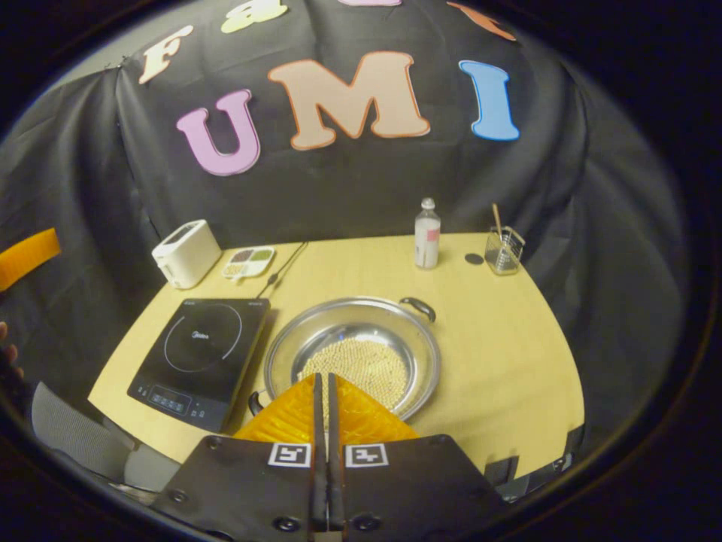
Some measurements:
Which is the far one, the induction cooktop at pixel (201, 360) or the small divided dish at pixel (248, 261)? My answer is the small divided dish.
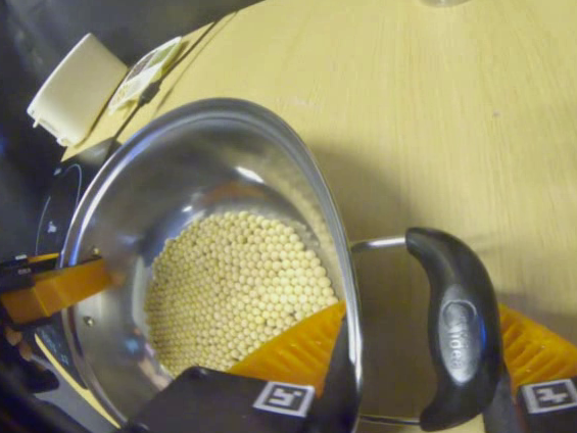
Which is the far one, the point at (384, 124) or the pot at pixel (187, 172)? My answer is the pot at pixel (187, 172).
